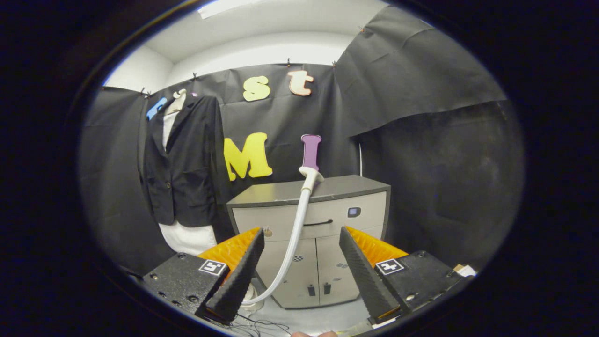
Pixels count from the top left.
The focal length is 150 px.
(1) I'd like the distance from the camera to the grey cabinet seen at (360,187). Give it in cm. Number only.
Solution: 48.4
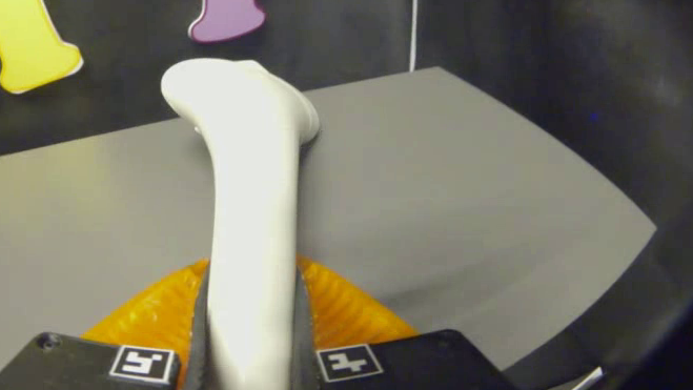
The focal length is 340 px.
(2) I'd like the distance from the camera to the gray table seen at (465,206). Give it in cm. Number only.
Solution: 19.8
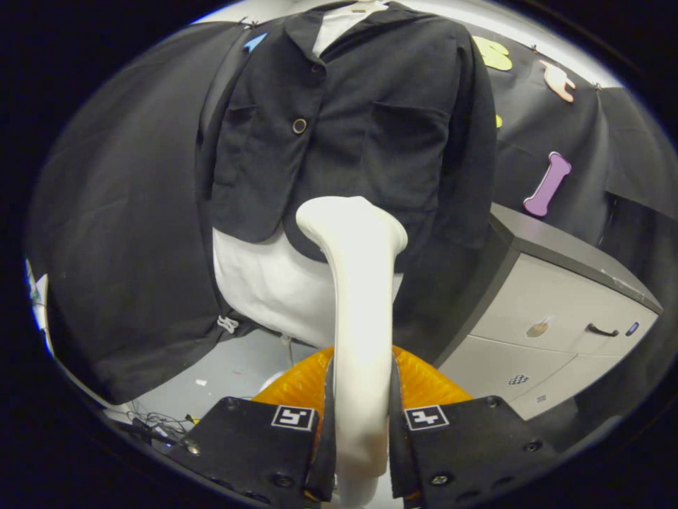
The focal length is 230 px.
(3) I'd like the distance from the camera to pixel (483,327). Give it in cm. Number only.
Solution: 24.8
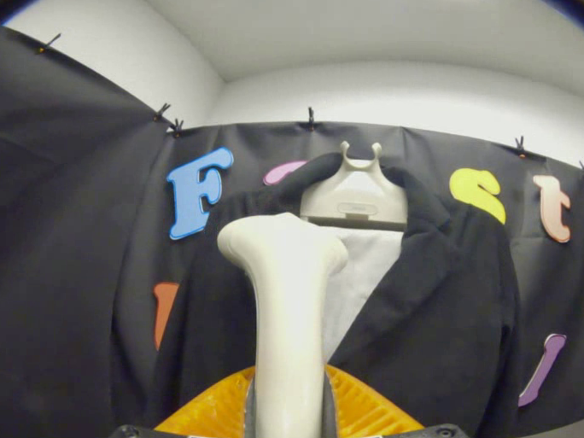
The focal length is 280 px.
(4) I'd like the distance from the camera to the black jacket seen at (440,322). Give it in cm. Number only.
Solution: 21.6
